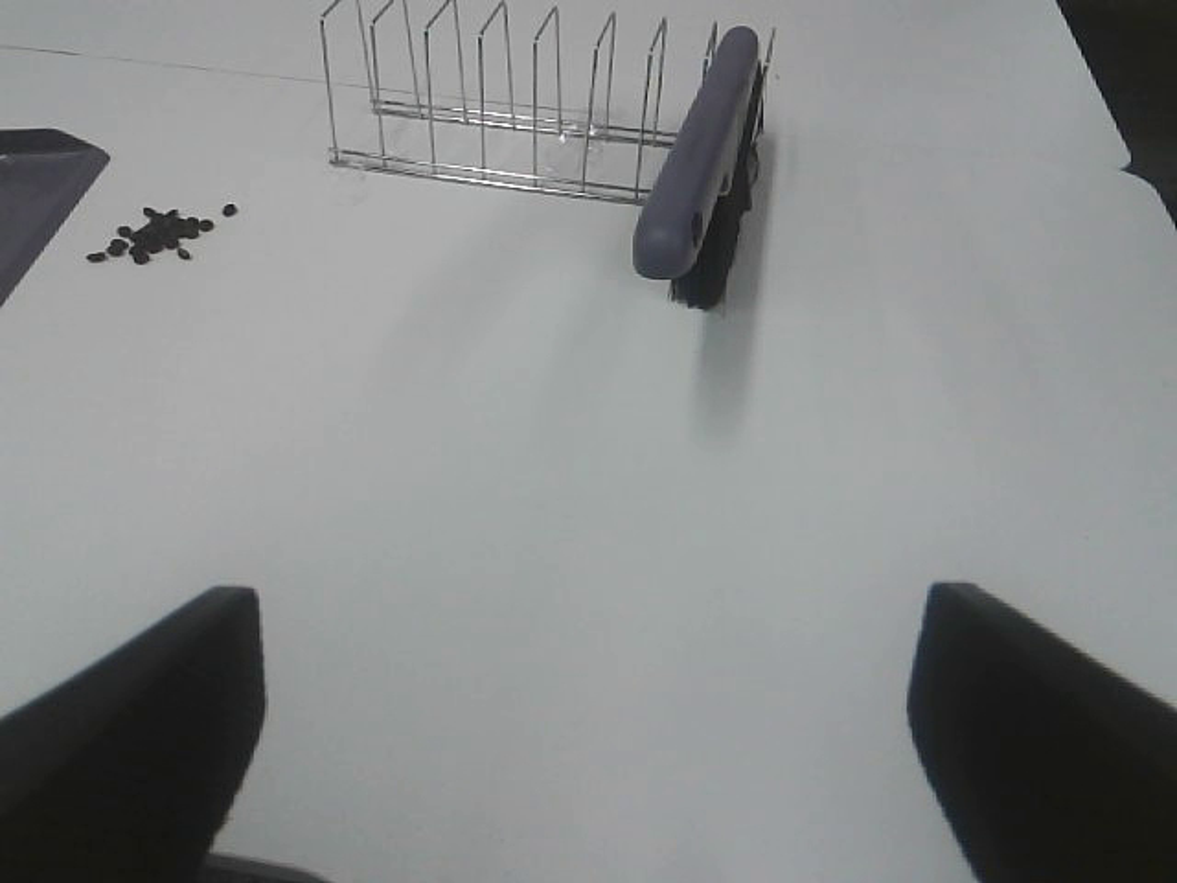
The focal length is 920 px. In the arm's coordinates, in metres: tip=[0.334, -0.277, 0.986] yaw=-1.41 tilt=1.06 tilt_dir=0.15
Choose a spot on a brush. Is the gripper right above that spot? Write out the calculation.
Brush: at (705, 157)
Going straight down, the gripper lands: below the picture
Gap right in the picture ≈ 0.068 m
Gap up in the picture ≈ 0.336 m
Picture right, in the arm's axes = (cos(yaw), sin(yaw)) = (cos(-1.41), sin(-1.41)) = (0.160, -0.987)
Picture up, in the arm's axes = (-sin(yaw), cos(yaw)) = (0.987, 0.160)
Move = gap right · picture right + gap up · picture up = 0.068 · (0.160, -0.987) + 0.336 · (0.987, 0.160) = (0.343, -0.013) m
New position = tip + move = (0.334, -0.277) + (0.343, -0.013) = (0.677, -0.290) m
Distance to move = √(0.343² + (-0.013)²) = 0.343 m
Lined up (within 0.02 m)? 0.343 ≥ 0.02, so no
